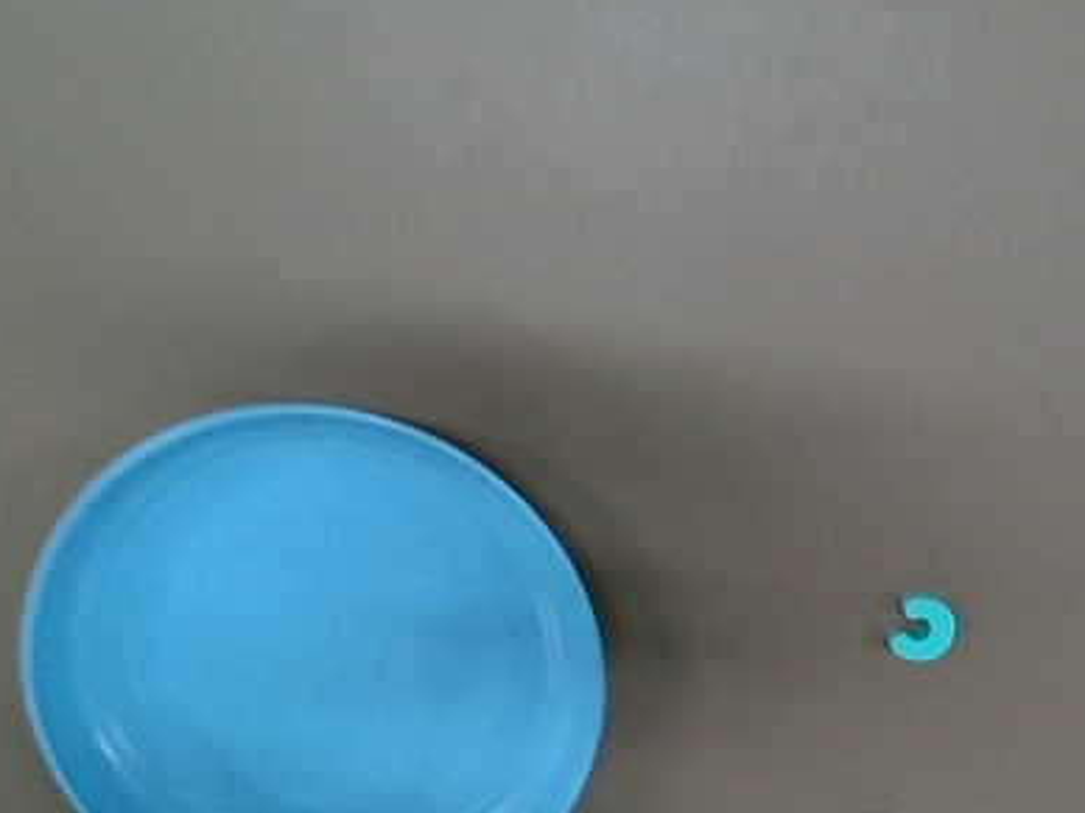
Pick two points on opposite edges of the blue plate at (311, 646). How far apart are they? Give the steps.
True size ≈ 19.6 cm
Edges: (43, 556), (585, 775)
Size in pixels = sqrt((585 - 43)^2 + (775 - 556)^2) = 585 px
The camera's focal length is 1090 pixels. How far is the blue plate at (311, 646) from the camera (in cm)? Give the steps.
Depth = focal length * true size / size in pixels = 1090 * 19.6 / 585 = 36.5 cm
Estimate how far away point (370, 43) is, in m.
0.341
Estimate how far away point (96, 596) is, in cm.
37.5
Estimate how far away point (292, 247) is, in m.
0.358
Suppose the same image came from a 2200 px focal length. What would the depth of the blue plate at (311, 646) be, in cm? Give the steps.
Depth = focal length * true size / size in pixels = 2200 * 19.6 / 585 = 73.7 cm
